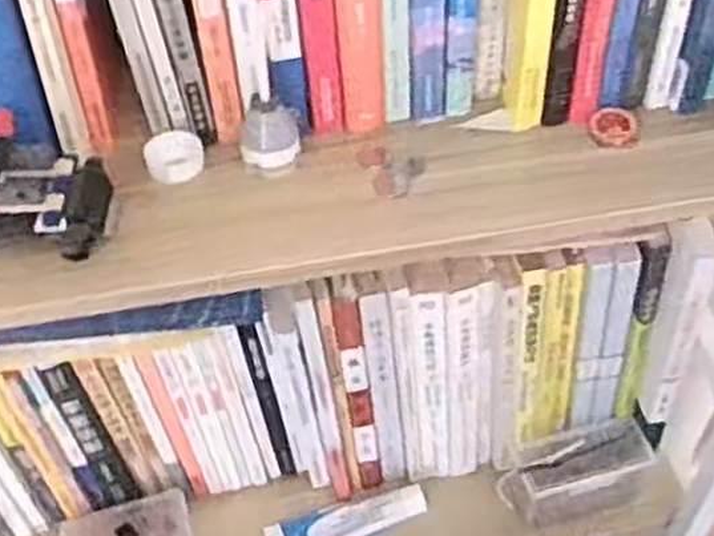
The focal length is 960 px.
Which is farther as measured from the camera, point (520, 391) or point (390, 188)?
point (520, 391)

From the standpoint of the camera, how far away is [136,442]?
723 mm

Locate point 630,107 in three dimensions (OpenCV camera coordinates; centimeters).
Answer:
(15.3, -9.0, 53.4)

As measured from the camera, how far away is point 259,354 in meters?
0.692

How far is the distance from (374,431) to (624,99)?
32.9 cm

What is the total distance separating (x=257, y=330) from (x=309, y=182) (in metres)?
0.193

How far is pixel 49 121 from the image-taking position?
486 mm

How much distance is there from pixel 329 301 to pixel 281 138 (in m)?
0.160

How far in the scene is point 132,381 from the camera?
0.673 metres

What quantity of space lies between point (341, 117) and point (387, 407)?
10.73 inches

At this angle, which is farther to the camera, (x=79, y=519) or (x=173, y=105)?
(x=79, y=519)

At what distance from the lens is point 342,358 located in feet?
2.180

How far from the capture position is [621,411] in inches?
29.19

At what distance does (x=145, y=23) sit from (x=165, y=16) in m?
0.012

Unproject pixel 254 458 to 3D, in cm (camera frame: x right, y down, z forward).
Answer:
(-8.1, 15.1, 76.0)

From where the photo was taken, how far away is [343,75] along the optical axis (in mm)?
506

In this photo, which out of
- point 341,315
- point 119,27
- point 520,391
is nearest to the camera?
point 119,27

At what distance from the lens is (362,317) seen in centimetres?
64.7

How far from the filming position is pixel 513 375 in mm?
705

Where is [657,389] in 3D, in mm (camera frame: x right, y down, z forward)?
(221, 89, 704)

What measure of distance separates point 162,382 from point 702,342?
37.8cm

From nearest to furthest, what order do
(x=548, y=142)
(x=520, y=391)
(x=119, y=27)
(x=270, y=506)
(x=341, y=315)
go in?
(x=119, y=27) < (x=548, y=142) < (x=341, y=315) < (x=520, y=391) < (x=270, y=506)

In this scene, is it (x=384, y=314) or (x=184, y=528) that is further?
(x=184, y=528)
